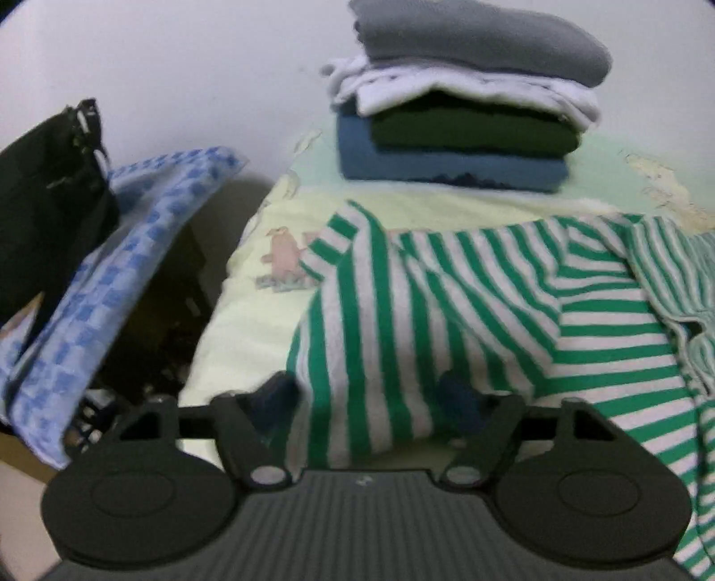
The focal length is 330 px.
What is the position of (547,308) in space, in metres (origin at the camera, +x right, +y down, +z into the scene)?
(0.110, 0.007, 0.183)

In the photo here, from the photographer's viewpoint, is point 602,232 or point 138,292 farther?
point 138,292

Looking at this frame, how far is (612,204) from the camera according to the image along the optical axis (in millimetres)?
294

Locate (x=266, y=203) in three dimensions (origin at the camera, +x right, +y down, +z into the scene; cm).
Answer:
(-9.3, -8.7, 29.2)

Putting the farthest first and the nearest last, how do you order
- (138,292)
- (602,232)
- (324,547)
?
(138,292) → (602,232) → (324,547)

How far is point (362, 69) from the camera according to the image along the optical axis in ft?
0.723

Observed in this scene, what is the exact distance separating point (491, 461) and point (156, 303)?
47.3 cm

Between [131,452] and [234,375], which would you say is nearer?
[131,452]

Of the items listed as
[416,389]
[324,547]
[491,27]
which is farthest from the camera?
[491,27]

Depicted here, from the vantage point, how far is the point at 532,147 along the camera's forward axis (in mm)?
249

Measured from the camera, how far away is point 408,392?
14.7 centimetres

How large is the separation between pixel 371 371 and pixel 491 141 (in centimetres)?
21.9

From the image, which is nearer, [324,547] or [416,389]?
[324,547]

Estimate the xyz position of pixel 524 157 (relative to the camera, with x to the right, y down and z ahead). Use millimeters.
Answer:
(144, -127, 262)

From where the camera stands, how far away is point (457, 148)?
0.856ft

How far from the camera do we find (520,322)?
0.174 m

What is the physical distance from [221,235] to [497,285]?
0.551m

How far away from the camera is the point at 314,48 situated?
36.9cm

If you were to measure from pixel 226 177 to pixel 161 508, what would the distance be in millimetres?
446

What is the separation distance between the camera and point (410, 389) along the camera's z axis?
147 mm

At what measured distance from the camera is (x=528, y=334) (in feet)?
0.554

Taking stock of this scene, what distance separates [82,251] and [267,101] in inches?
13.53

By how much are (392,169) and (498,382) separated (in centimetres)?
20.7
